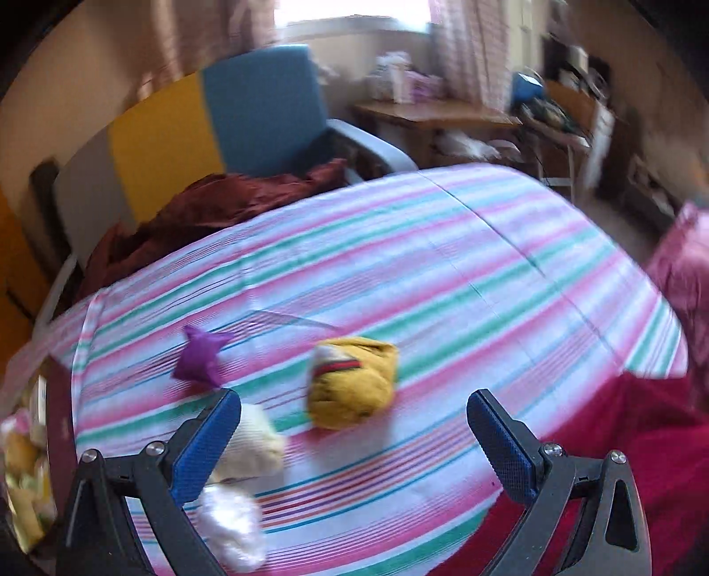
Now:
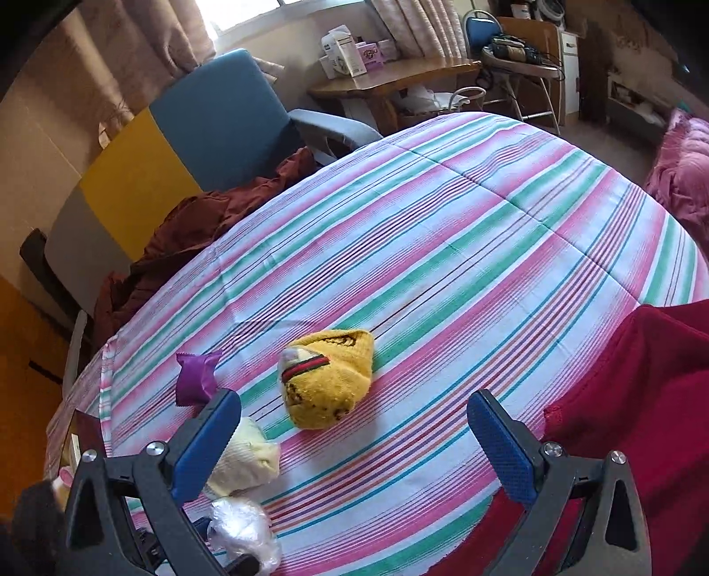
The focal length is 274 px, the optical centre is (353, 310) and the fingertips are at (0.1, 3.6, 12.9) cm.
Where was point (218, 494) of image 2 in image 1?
[212, 480]
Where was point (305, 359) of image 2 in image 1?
[341, 359]
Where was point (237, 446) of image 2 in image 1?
[249, 433]
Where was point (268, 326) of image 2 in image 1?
[287, 320]
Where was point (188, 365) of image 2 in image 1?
[197, 340]
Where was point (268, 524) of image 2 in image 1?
[260, 518]
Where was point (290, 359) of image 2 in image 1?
[326, 356]
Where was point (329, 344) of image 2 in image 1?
[361, 350]
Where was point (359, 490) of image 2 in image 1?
[363, 494]
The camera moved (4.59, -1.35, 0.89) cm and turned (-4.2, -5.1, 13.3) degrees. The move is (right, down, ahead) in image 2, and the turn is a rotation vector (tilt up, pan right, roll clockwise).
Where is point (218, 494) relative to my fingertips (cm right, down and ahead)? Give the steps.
Same point in image 1: (212, 480)
Lens distortion: too large to triangulate
Depth ~ 15.7 cm
Right of the camera ~ -10.5 cm
Down from the camera ~ 14.3 cm
Offset = (right, down, depth) - fingertips = (-10.5, 14.3, 15.7) - (0.1, 3.6, 12.9) = (-10.6, 10.7, 2.8) cm
Would closing now pinch that exact spot? no
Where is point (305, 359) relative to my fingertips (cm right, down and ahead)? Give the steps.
Same point in image 1: (341, 359)
Lens distortion: small
With the camera's turn undone = (341, 359) rotated by (4.2, 5.1, -13.3) degrees = (374, 337)
Shift in x = 374 - 305 = 69 px
Pixels from centre = 374 - 353 = 21 px
Depth = (focal length * move right - pixels from centre * move ahead) / shift = (274 * 4.59 - 21 * 0.89) / 69 = (1257.66 - 18.69) / 69 = 1238.97 / 69 = 18.0 cm
Right of the camera = (x - centre x) * depth / focal length = (305 - 353) * 18.0 / 274 = -3.2 cm
Down from the camera = (y - centre y) * depth / focal length = (359 - 310) * 18.0 / 274 = 3.2 cm
Offset = (right, down, depth) - fingertips = (-3.2, 3.2, 18.0) - (0.1, 3.6, 12.9) = (-3.3, -0.4, 5.1) cm
Would closing now pinch that exact spot? no
